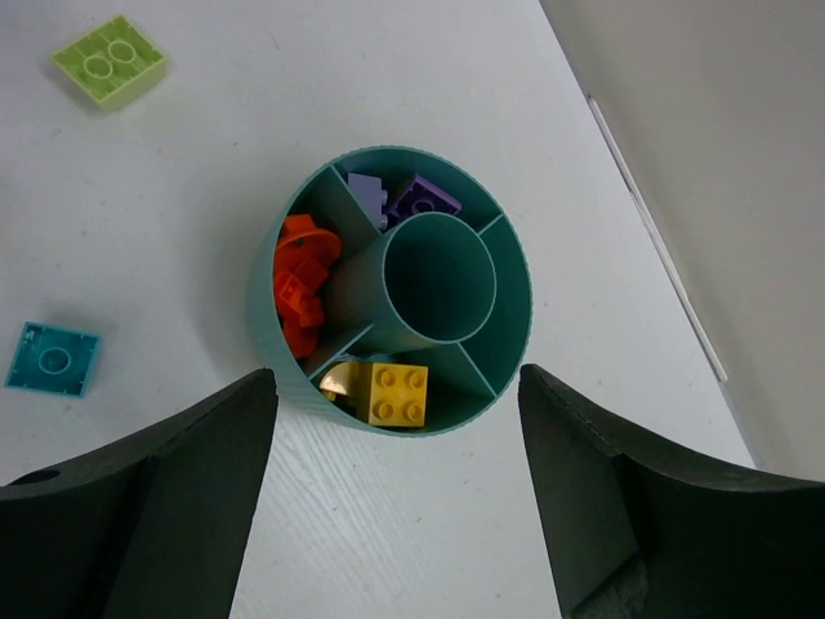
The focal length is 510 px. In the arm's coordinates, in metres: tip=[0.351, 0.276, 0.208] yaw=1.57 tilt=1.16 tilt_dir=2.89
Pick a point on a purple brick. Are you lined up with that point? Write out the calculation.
Purple brick: at (419, 196)
Spot straight below the gripper: (308, 396)
Offset right in the image ≈ 0.064 m
Offset up in the image ≈ 0.112 m
Image right, in the arm's axes = (cos(yaw), sin(yaw)) = (cos(1.57), sin(1.57)) = (0.001, 1.000)
Image up, in the arm's axes = (-sin(yaw), cos(yaw)) = (-1.000, 0.001)
Move = offset right × image right + offset up × image up = 0.064 × (0.001, 1.000) + 0.112 × (-1.000, 0.001) = (-0.112, 0.064) m
Target = tip + move = (0.351, 0.276) + (-0.112, 0.064) = (0.239, 0.340) m
Distance to move = √((-0.112)² + 0.064²) = 0.129 m
Lined up (within 0.02 m)? 0.129 ≥ 0.02, so no
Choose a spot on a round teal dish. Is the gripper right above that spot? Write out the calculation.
Round teal dish: at (473, 366)
Spot straight below the gripper: (308, 396)
Offset right in the image ≈ 0.087 m
Offset up in the image ≈ 0.016 m
Image right, in the arm's axes = (cos(yaw), sin(yaw)) = (cos(1.57), sin(1.57)) = (0.001, 1.000)
Image up, in the arm's axes = (-sin(yaw), cos(yaw)) = (-1.000, 0.001)
Move = offset right × image right + offset up × image up = 0.087 × (0.001, 1.000) + 0.016 × (-1.000, 0.001) = (-0.016, 0.087) m
Target = tip + move = (0.351, 0.276) + (-0.016, 0.087) = (0.335, 0.363) m
Distance to move = √((-0.016)² + 0.087²) = 0.088 m
Lined up (within 0.02 m)? 0.088 ≥ 0.02, so no
